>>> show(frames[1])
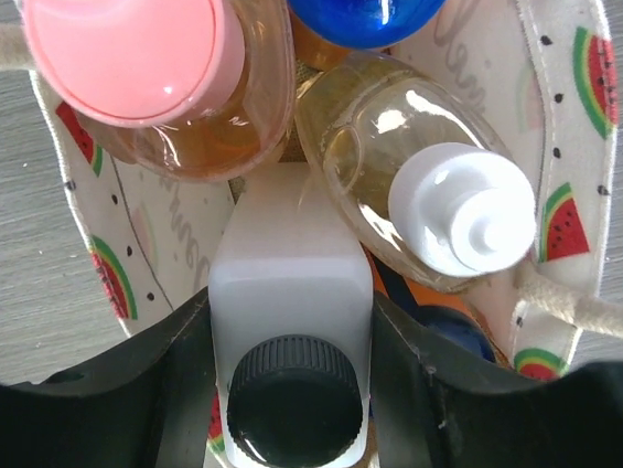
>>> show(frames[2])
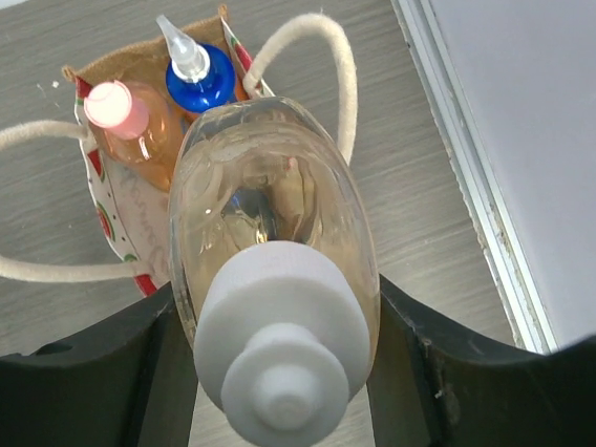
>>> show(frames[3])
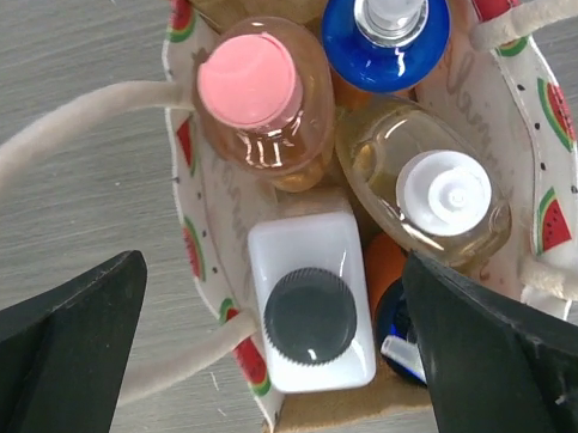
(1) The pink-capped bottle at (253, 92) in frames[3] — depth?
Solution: Somewhere near 14.4 centimetres.
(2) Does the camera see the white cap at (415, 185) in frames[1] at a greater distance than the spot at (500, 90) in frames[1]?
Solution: Nope
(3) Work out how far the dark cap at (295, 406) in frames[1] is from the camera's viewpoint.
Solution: It's 10.7 centimetres away.
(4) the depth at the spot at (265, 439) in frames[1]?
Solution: 11.0 centimetres.
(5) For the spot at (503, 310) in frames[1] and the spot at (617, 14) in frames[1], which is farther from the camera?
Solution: The spot at (617, 14) in frames[1] is the farther one.
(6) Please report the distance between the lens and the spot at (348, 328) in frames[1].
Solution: Roughly 12.0 centimetres.
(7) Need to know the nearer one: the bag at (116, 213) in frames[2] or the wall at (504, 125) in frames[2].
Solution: The bag is nearer.
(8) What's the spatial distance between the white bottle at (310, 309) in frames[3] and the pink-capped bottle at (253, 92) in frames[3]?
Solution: Roughly 8.2 centimetres in a straight line.
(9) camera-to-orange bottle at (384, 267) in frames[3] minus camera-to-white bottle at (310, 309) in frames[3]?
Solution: The orange bottle at (384, 267) in frames[3] sits 7.1 centimetres further back.
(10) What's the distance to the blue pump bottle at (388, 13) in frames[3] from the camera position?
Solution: The blue pump bottle at (388, 13) in frames[3] sits about 16.7 centimetres away.
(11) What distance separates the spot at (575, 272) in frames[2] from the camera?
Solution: Approximately 39.3 centimetres.
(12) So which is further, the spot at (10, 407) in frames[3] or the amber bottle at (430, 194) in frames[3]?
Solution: The amber bottle at (430, 194) in frames[3] is the farther one.
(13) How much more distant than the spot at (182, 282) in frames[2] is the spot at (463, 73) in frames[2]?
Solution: The spot at (463, 73) in frames[2] is 35.6 centimetres farther back.
